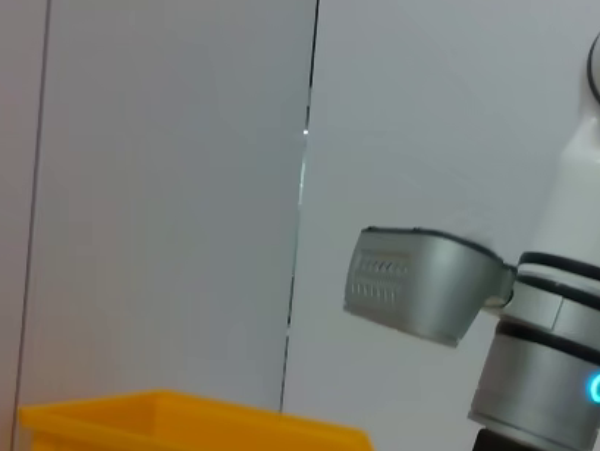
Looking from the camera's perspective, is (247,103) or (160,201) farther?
(247,103)

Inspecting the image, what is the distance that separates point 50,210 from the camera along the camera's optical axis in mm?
617

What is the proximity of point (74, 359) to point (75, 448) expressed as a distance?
4.53 inches

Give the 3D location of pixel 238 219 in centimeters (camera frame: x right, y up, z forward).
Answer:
(-5.8, 0.6, 84.7)

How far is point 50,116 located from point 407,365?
1.510 ft

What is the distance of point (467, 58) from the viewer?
2.958 feet

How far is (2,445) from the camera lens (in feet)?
1.94

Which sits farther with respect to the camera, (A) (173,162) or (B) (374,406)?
(B) (374,406)

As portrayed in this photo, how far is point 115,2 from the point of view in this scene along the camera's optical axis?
666mm

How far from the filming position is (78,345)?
651 millimetres

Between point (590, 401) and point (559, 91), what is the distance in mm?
515

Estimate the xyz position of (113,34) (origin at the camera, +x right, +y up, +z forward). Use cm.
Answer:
(-13.7, 14.0, 66.6)

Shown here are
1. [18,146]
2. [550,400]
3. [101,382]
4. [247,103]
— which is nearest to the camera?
[550,400]

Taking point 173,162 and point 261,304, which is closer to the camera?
point 173,162

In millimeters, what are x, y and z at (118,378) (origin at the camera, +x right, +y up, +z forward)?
(-143, -120, 697)

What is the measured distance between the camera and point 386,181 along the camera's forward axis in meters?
0.93

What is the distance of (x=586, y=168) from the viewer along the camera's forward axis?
0.44 metres

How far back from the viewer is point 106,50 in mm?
661

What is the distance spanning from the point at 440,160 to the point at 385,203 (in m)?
0.07

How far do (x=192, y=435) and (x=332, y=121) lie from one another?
415 mm

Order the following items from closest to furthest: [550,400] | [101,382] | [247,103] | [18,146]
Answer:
[550,400] → [18,146] → [101,382] → [247,103]

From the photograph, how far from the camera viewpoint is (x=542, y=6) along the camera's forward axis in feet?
2.88

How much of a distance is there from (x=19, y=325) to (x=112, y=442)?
0.394ft
